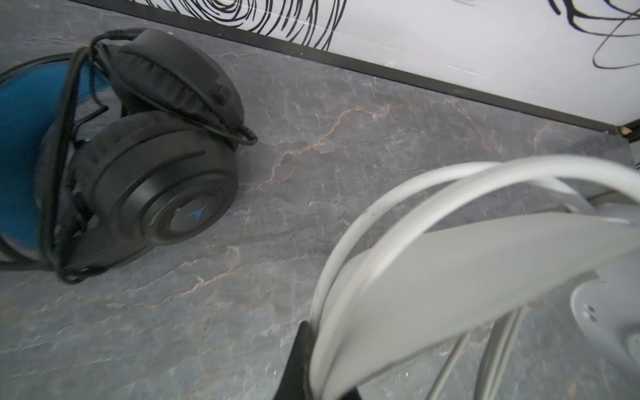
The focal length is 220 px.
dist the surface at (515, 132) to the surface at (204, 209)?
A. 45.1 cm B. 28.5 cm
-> A.
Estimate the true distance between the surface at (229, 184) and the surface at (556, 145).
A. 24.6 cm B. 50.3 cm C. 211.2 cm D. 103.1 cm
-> B.
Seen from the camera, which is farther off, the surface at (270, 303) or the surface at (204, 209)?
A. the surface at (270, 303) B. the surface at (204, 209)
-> A.
